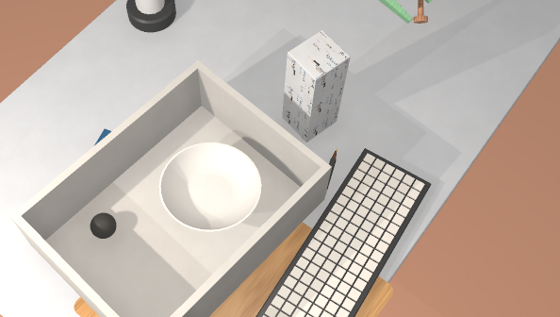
What's the distance between the keyboard located at x=332, y=271 and the box located at x=314, y=85 in feet? Reply in plain English.
Just about 1.0 ft.
Is the camera more than 6.5 ft away from the box located at x=314, y=85? (yes/no)
no
Is the bowl located at x=210, y=187 less than 3 ft away from where the picture was taken? (yes/no)
no
Quick one: point x=273, y=96 nearer the lens than the keyboard located at x=332, y=271? (yes/no)
no
What's the range from the camera to point x=478, y=148 in feet? Reply in plain English.
Roughly 4.2 ft.
What's the spatial distance between point x=478, y=148 and point x=91, y=138 in feet? Reply in plain English.
Somewhere around 2.3 ft.
